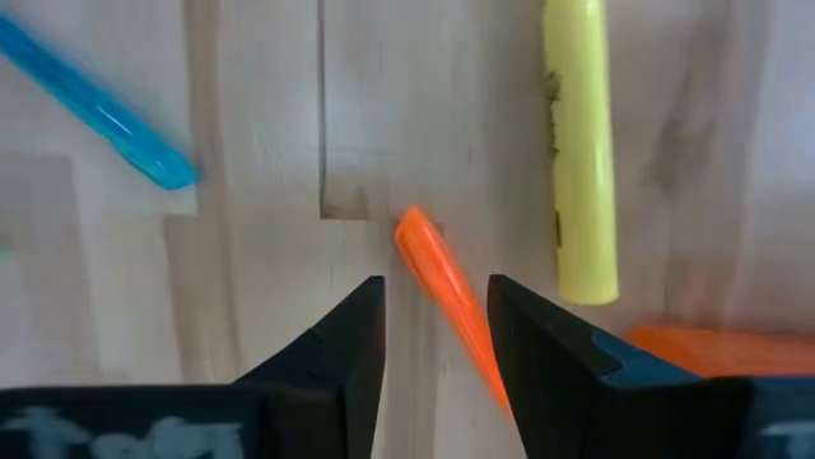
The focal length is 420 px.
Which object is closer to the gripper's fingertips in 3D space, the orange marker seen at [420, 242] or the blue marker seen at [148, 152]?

orange marker

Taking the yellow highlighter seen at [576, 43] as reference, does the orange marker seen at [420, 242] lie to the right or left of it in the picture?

left

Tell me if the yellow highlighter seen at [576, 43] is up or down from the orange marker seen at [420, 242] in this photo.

up

